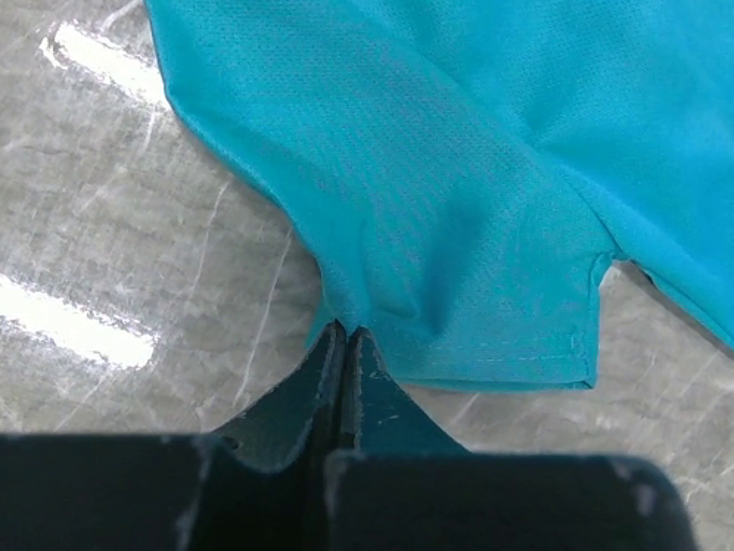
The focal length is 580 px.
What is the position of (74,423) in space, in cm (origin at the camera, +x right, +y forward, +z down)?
(-8.5, 16.7, 4.3)

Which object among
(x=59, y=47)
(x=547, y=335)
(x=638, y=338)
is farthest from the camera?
(x=638, y=338)

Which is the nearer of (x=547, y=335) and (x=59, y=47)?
(x=59, y=47)

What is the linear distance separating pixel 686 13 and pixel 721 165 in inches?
2.13

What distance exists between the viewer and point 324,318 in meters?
0.181

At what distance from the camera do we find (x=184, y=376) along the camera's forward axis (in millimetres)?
173

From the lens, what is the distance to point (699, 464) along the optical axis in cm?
22.6

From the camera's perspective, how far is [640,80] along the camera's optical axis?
0.191 m

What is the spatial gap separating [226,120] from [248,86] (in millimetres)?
12

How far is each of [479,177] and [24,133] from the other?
0.130 meters

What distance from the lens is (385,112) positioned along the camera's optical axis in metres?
0.173

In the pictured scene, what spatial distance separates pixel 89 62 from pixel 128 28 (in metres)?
0.014

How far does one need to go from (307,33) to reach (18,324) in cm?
11.6

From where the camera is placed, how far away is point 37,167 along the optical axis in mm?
157

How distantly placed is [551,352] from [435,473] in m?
0.167

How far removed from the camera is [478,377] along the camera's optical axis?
187mm

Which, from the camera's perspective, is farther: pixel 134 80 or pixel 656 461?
pixel 656 461

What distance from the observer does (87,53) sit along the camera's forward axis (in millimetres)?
157

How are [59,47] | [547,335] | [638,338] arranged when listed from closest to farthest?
[59,47] → [547,335] → [638,338]

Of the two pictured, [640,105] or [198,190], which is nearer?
[198,190]

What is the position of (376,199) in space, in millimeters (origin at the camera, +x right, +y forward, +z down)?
(3, 178, -23)

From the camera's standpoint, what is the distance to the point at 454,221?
0.181 m

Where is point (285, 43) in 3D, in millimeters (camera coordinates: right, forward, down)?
(-23, 165, -67)
